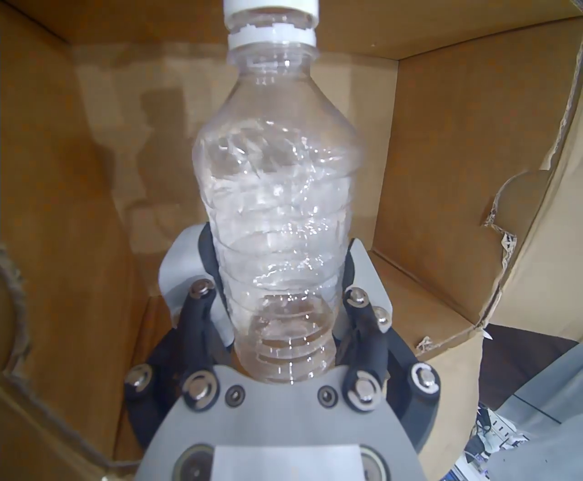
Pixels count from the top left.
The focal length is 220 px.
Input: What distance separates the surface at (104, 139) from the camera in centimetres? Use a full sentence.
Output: Along the camera's viewing axis, the surface at (104, 139) is 16.4cm out.
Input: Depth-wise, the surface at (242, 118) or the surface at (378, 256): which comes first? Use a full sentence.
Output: Between the surface at (242, 118) and the surface at (378, 256), the one more in the foreground is the surface at (242, 118).
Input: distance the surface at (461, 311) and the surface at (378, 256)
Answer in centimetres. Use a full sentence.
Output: The Euclidean distance from the surface at (461, 311) to the surface at (378, 256) measures 11.5cm.
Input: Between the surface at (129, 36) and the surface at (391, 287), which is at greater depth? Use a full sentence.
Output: In this photo, of the surface at (129, 36) and the surface at (391, 287), the more distant one is the surface at (391, 287).
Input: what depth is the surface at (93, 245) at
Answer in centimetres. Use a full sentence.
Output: The camera sees the surface at (93, 245) at a depth of 14.0cm.
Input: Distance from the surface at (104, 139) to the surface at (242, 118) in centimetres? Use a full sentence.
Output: A string stretched from the surface at (242, 118) to the surface at (104, 139) would measure 16.2cm.
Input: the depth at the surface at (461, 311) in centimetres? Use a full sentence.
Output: The picture puts the surface at (461, 311) at a depth of 20.3cm.
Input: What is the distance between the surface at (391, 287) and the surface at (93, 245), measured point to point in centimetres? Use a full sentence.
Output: The direct distance between the surface at (391, 287) and the surface at (93, 245) works out to 27.3cm.
